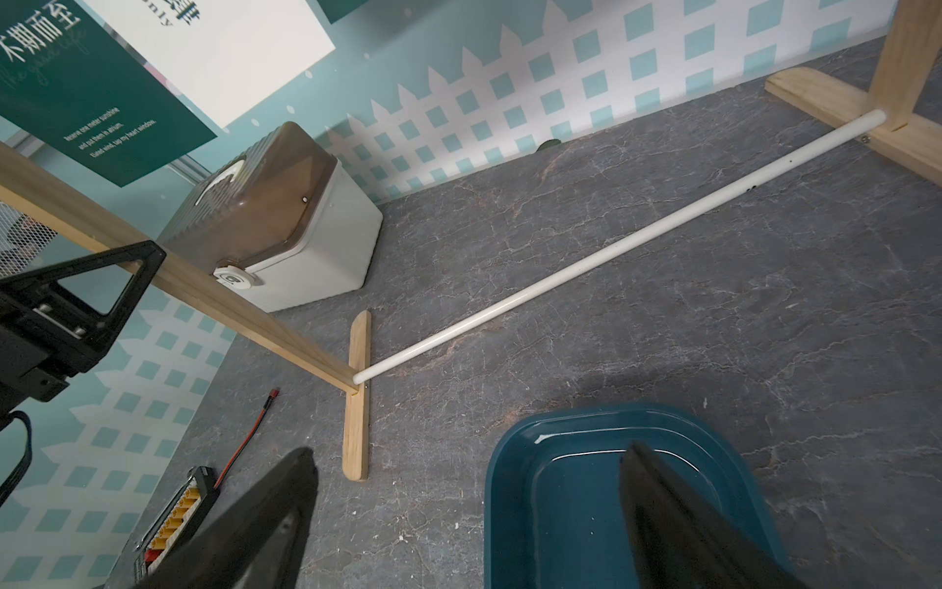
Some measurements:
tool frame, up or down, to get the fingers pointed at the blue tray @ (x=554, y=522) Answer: Down
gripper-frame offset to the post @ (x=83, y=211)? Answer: Left: 27.8 cm / up: 2.7 cm / forward: 16.7 cm
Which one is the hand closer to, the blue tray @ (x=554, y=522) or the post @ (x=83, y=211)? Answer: The blue tray
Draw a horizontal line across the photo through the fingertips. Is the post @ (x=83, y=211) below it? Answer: No
